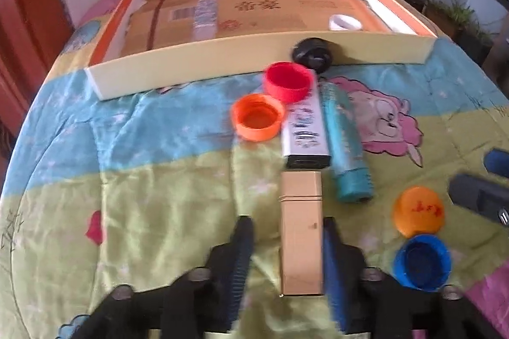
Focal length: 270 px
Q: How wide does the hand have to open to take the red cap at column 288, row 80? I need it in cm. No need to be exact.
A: It's about 3 cm across.
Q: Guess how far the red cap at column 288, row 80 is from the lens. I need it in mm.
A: The depth is 165 mm.
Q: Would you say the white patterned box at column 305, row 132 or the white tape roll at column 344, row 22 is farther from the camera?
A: It would be the white tape roll.
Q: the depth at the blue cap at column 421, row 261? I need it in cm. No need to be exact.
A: The camera is 12 cm from the blue cap at column 421, row 261.
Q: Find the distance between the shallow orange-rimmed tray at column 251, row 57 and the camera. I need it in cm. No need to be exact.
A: The shallow orange-rimmed tray at column 251, row 57 sits about 18 cm away.
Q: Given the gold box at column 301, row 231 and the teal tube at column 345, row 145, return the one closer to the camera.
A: That's the gold box.
